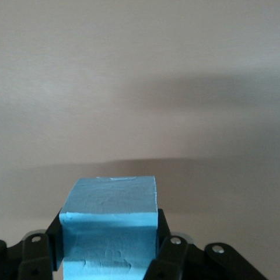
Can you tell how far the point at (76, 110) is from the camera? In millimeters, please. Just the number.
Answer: 219
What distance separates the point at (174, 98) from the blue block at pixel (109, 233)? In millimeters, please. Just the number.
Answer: 136
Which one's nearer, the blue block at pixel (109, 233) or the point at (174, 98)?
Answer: blue block at pixel (109, 233)
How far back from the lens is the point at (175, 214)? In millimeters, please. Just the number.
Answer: 240
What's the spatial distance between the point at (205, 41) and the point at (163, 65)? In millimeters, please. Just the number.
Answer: 42
